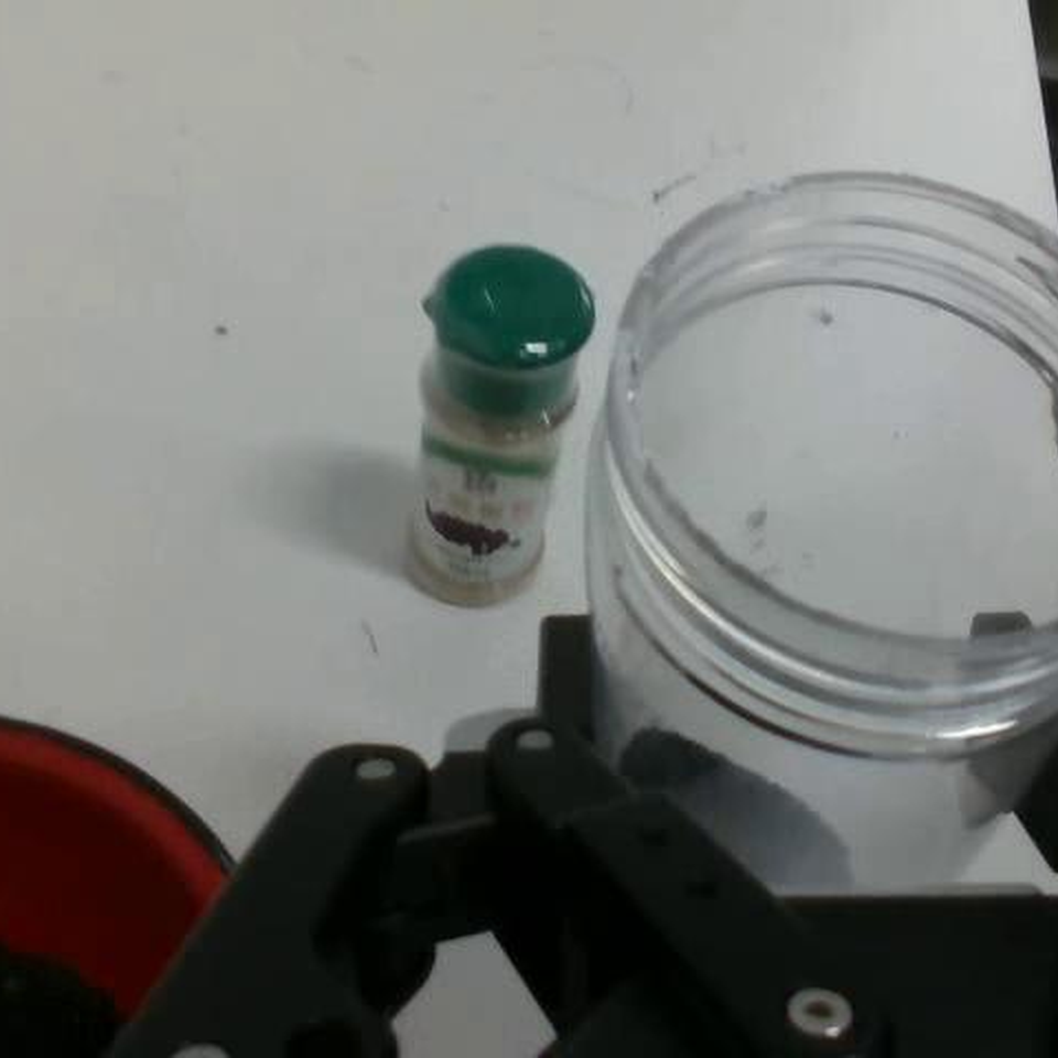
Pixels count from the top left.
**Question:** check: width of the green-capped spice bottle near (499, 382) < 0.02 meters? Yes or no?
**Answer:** no

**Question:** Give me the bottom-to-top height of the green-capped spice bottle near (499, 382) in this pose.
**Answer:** I'd say 0.102 meters.

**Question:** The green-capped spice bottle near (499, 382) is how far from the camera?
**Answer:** The green-capped spice bottle near (499, 382) sits about 0.294 meters away.

